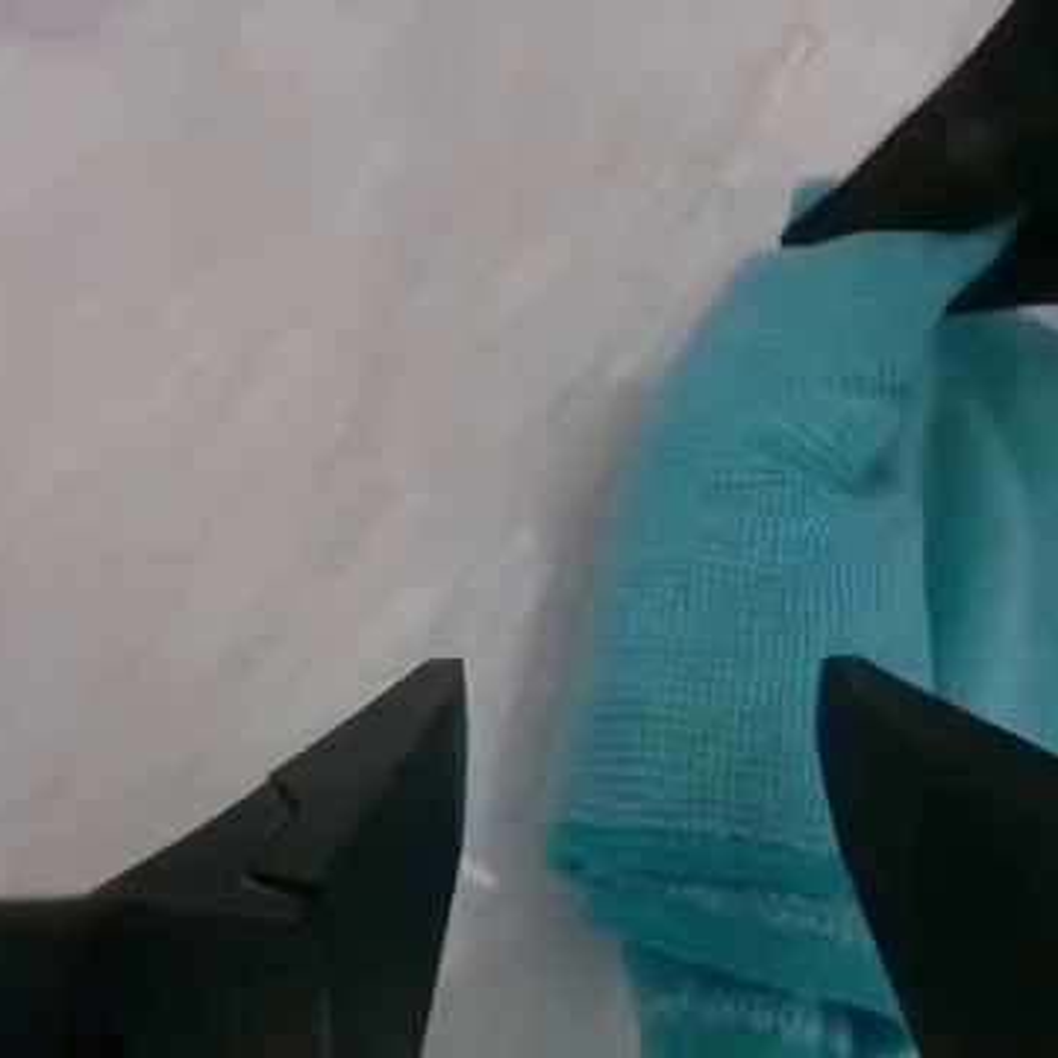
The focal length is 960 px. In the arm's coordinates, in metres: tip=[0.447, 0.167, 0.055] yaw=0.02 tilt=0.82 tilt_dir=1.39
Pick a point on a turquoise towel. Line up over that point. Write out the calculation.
Turquoise towel: at (1047, 515)
Where the gripper would land: (586, 746)
Error right in the image: about 0.106 m
Error up in the image: about 0.058 m
Image right, in the arm's axes = (cos(yaw), sin(yaw)) = (cos(0.02), sin(0.02)) = (1.000, 0.020)
Image up, in the arm's axes = (-sin(yaw), cos(yaw)) = (-0.020, 1.000)
Move = error right * image right + error up * image up = 0.106 * (1.000, 0.020) + 0.058 * (-0.020, 1.000) = (0.105, 0.060) m
New position = tip + move = (0.447, 0.167) + (0.105, 0.060) = (0.552, 0.227) m
Length of the move = sqrt(0.105^2 + 0.060^2) = 0.121 m
Lined up to begin with (within 0.02 m)? 0.121 >= 0.02, so no
